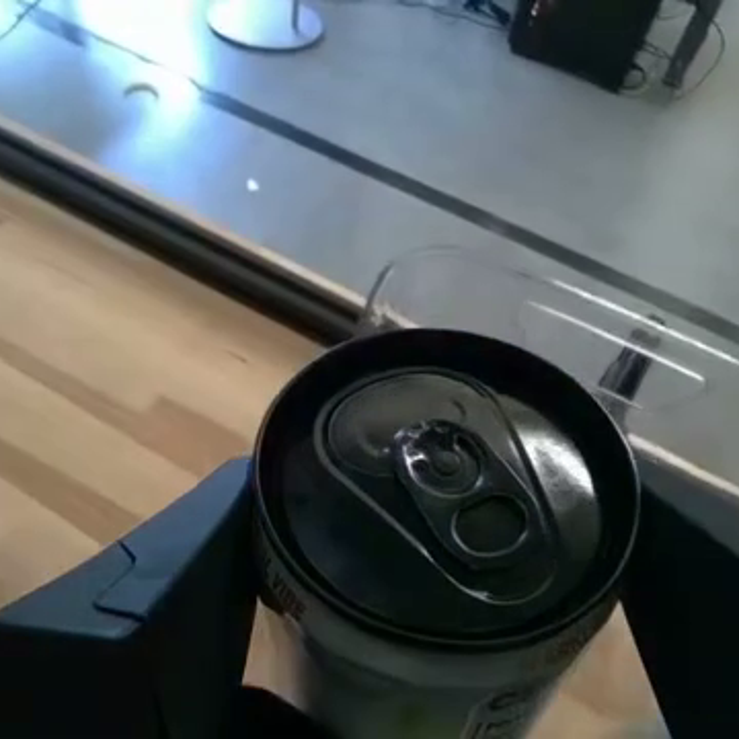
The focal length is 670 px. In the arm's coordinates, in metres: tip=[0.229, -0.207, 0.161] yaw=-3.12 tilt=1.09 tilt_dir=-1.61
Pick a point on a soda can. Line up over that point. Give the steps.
Soda can: pixel (444, 493)
Spot straight below the gripper: (440, 485)
Error right in the image: about -0.004 m
Error up in the image: about -0.015 m
Image right, in the arm's axes = (cos(yaw), sin(yaw)) = (cos(-3.12), sin(-3.12)) = (-1.000, -0.022)
Image up, in the arm's axes = (-sin(yaw), cos(yaw)) = (0.022, -1.000)
Move = error right * image right + error up * image up = -0.004 * (-1.000, -0.022) + (-0.015) * (0.022, -1.000) = (0.004, 0.015) m
Target = tip + move = (0.229, -0.207) + (0.004, 0.015) = (0.233, -0.192) m
Distance to move = sqrt(0.004^2 + 0.015^2) = 0.016 m
Lined up already (within 0.02 m)? 0.016 < 0.02, so yes
